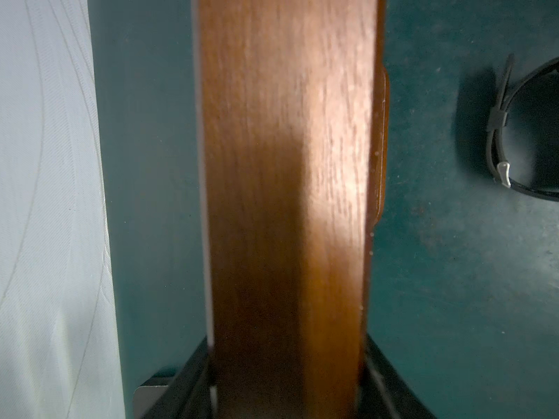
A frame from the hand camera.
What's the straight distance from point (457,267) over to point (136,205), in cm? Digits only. 37.5
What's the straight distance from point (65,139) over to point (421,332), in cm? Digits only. 48.3
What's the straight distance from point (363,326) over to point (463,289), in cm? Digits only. 15.4
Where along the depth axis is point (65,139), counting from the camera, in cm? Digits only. 34.1
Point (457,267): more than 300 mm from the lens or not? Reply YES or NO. NO.
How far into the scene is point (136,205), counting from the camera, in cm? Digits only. 33.7
